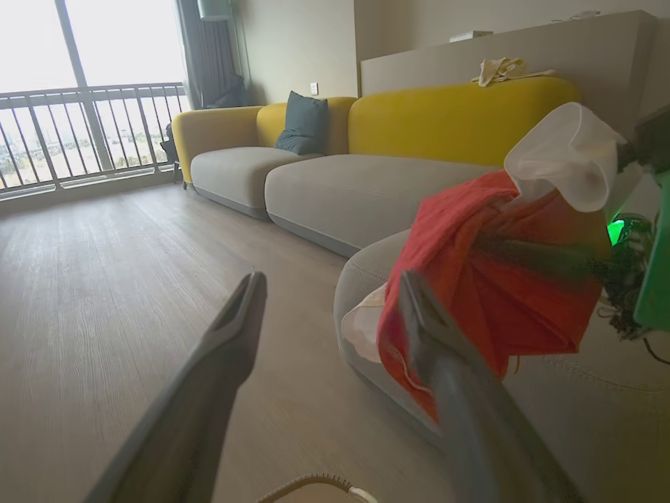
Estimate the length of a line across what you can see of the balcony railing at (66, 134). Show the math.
Actual size ≈ 69.2 cm
Opposite edges: (62, 89), (71, 180)
Apparent size = √((71 − 62)² + (180 − 89)²) = 91 px
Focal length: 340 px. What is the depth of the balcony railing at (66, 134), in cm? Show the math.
Distance from the camera = focal length × actual size ÷ apparent size = 340 × 69.2 ÷ 91 = 258.5 cm
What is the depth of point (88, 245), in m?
1.696
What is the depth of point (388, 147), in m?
1.622
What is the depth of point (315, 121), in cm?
178.7
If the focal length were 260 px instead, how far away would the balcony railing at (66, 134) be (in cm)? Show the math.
Distance from the camera = focal length × actual size ÷ apparent size = 260 × 69.2 ÷ 91 = 197.7 cm
